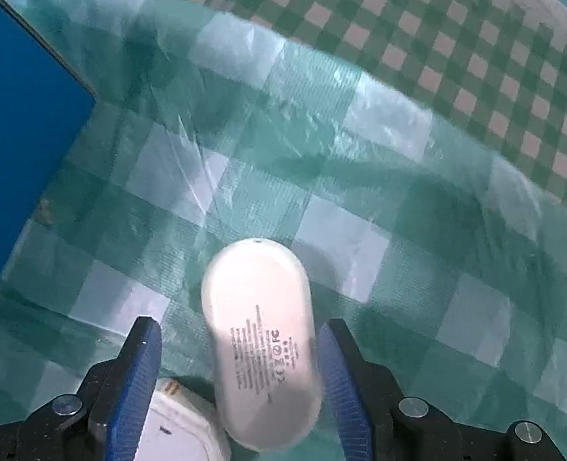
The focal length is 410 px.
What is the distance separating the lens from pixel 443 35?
52.3 centimetres

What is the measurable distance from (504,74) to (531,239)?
49.2cm

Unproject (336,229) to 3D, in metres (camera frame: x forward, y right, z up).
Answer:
(0.154, 0.020, 0.000)

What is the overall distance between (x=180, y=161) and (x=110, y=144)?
31mm

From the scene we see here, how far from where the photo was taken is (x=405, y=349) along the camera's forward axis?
0.500 feet

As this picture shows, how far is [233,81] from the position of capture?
0.155 m

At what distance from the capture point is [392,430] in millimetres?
72

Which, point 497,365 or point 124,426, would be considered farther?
point 497,365

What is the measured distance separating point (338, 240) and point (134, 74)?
0.108m

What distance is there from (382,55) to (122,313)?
50.6cm

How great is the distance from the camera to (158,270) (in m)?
0.150

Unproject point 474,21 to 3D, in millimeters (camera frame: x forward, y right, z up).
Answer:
(522, 306, 319)

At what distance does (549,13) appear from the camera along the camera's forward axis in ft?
1.632

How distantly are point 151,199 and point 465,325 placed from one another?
13.7 centimetres

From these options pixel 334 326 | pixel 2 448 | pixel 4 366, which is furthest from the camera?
pixel 4 366

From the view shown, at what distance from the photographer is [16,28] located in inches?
3.39

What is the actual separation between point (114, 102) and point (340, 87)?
9.4cm

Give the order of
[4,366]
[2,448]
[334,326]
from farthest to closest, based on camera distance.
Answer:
[4,366]
[334,326]
[2,448]

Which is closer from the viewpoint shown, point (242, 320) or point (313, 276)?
point (242, 320)

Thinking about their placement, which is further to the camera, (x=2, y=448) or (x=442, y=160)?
(x=442, y=160)

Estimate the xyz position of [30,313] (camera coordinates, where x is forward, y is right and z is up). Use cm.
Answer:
(14.5, -10.6, -3.6)

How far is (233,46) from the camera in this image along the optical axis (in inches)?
6.13

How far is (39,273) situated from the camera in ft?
0.480
